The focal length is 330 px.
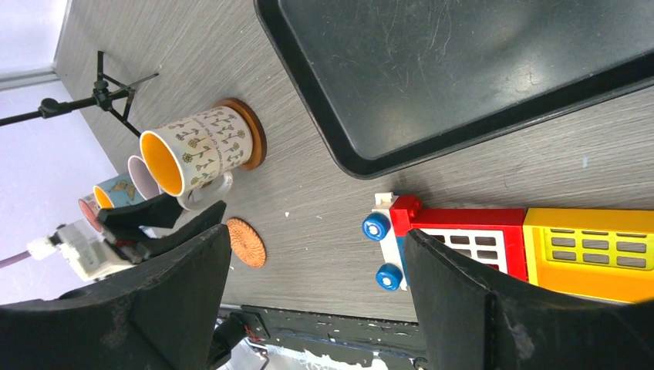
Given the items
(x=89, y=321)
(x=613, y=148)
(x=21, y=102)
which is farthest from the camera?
(x=21, y=102)

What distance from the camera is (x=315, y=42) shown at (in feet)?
1.15

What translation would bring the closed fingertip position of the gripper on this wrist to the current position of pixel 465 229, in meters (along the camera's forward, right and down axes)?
(0.151, 0.132, 0.018)

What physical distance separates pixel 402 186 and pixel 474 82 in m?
0.13

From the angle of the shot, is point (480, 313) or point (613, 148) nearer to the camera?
point (480, 313)

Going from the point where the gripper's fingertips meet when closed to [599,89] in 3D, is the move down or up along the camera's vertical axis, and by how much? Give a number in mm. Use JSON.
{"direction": "up", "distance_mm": 84}

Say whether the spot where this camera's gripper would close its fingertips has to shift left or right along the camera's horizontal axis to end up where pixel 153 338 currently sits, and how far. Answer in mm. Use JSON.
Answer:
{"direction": "left", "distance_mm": 38}

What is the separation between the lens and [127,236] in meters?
0.41

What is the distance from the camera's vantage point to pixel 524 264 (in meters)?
0.29

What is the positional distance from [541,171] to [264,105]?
323mm

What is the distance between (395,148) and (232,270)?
0.51 m

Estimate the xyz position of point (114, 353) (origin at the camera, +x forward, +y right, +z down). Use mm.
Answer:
(65, -41, 33)

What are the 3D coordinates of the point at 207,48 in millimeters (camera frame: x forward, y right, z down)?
(459, -159, -194)

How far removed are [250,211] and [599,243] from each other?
18.34 inches

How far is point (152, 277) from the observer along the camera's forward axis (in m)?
0.09

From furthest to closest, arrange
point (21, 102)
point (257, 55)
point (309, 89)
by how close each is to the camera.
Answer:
point (21, 102), point (257, 55), point (309, 89)

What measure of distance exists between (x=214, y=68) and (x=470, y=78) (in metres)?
0.34

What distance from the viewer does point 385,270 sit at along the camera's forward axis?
358 millimetres

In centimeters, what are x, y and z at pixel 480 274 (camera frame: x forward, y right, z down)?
(8.8, 4.2, 2.3)

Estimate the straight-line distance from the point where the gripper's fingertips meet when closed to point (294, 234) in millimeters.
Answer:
388

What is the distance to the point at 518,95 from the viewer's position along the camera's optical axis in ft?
0.86

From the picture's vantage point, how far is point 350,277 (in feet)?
1.62

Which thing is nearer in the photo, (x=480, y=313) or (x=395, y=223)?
(x=480, y=313)

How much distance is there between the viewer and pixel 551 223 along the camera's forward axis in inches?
10.42

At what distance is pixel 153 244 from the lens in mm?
379

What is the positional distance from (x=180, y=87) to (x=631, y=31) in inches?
21.40
